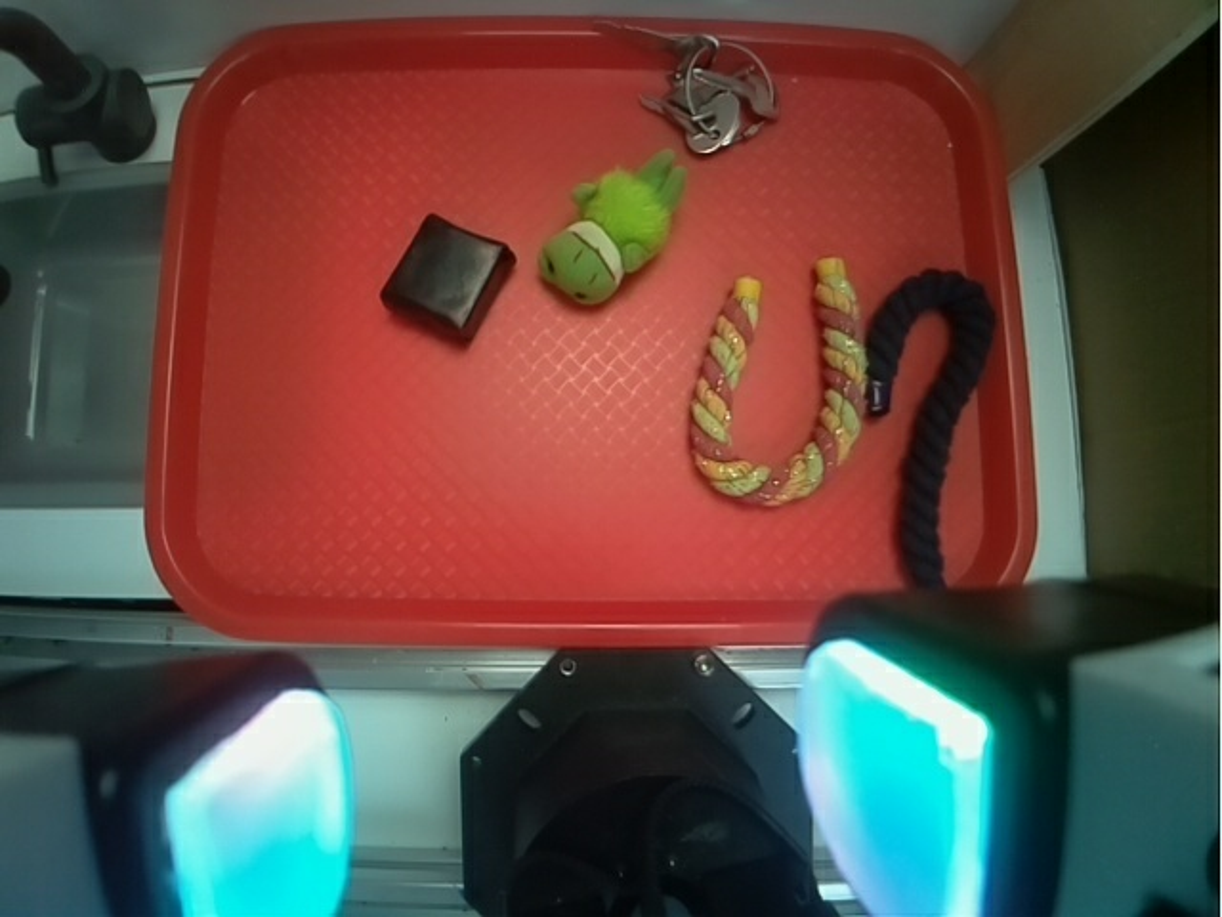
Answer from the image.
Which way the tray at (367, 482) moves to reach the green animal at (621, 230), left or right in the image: right.
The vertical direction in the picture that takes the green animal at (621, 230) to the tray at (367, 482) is down.
